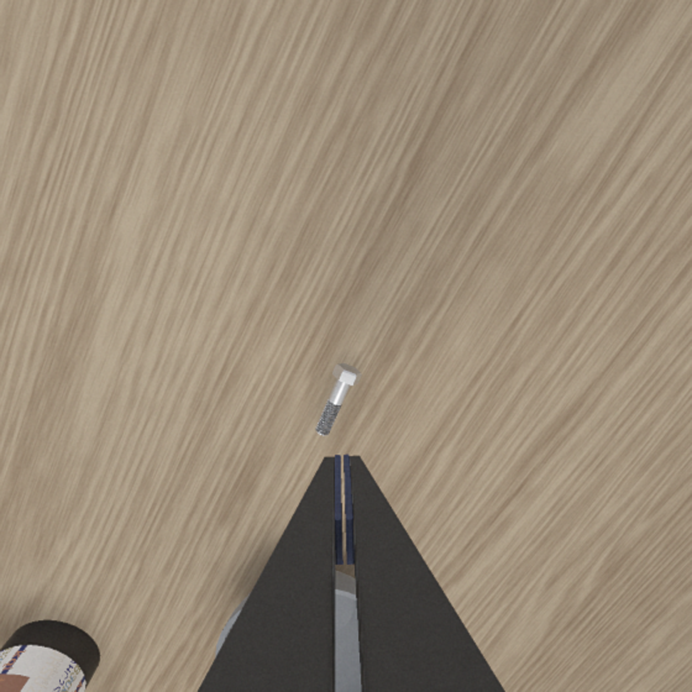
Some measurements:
How far does the bolt at pixel (336, 396) lie from the point of view of this shot?
7.2 in.
Give the 3D distance separating the bolt at pixel (336, 396) and pixel (355, 42).
6.1 in.
Could you check if pixel (1, 362) is closer to the camera than 10 in? True or false?
True.
what is the distance from camera to pixel (29, 572) minus the distance to pixel (467, 255)
1.6 in.
